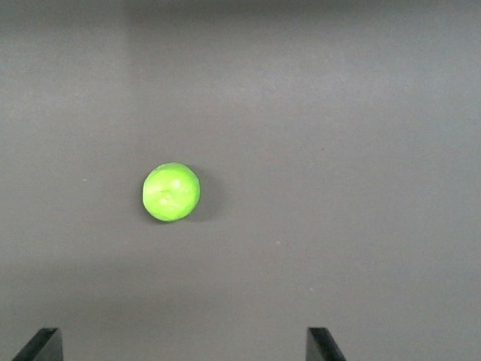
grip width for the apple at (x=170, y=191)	7.5 cm
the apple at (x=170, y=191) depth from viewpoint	52.7 cm
